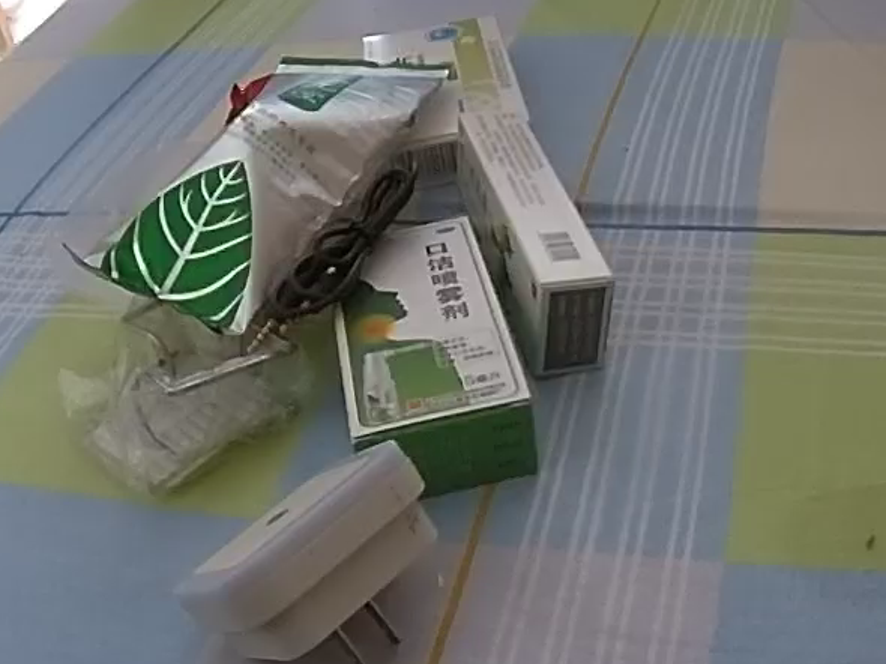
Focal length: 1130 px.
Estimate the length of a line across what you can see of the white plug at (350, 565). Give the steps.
True size ≈ 6.0 cm
Edges: (240, 651), (422, 511)
Size in the image = √((422 - 240)² + (651 - 511)²) = 230 px
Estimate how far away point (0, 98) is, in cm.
62.1
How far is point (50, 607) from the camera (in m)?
0.333
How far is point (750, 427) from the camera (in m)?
0.363
